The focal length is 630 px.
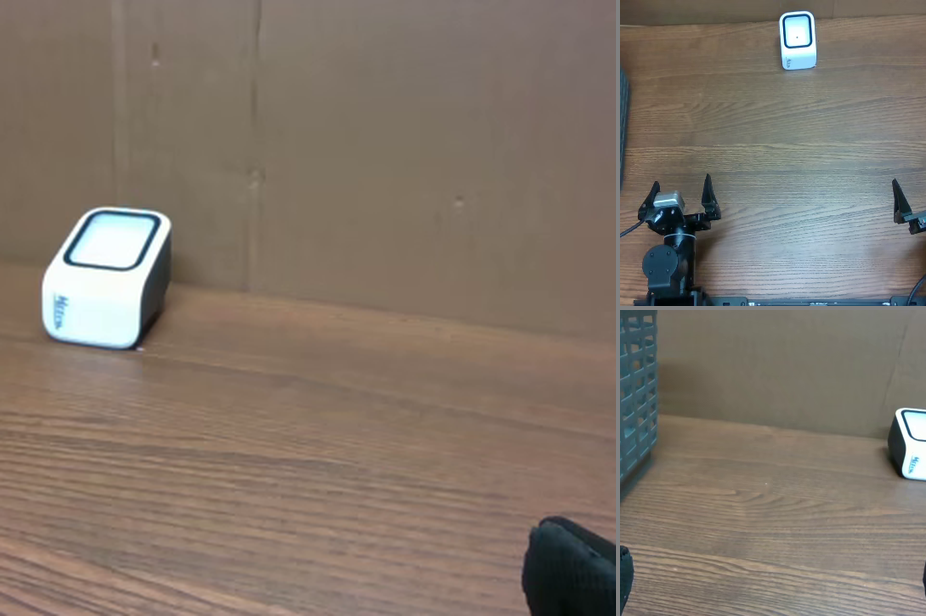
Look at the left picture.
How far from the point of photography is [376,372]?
0.520 metres

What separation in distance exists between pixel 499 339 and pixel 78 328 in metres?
0.376

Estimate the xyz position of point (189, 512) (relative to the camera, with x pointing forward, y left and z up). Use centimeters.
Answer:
(35.2, 6.9, -11.8)

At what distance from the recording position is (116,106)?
60.0 cm

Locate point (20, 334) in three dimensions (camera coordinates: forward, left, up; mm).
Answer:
(526, 255, -23)

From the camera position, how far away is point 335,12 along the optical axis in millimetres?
537

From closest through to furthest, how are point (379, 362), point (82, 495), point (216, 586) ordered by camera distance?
point (216, 586)
point (82, 495)
point (379, 362)

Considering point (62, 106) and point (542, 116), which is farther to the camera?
point (62, 106)

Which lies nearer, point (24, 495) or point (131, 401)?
point (24, 495)

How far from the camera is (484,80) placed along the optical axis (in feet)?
1.771

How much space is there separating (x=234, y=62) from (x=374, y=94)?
0.130m

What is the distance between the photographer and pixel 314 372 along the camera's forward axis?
1.678 feet

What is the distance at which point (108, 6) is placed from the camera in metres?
0.566

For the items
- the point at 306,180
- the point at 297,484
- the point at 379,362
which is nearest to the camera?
the point at 297,484

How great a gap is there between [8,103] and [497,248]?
0.508 meters

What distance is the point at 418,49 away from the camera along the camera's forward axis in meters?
0.538

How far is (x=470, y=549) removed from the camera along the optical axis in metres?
0.351

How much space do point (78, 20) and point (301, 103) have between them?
0.756 feet

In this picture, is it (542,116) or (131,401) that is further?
(542,116)

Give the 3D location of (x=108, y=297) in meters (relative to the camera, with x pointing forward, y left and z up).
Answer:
(0.496, 0.164, 0.009)

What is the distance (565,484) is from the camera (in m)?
0.411

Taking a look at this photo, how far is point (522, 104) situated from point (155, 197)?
34.9 centimetres

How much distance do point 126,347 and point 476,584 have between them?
1.051ft
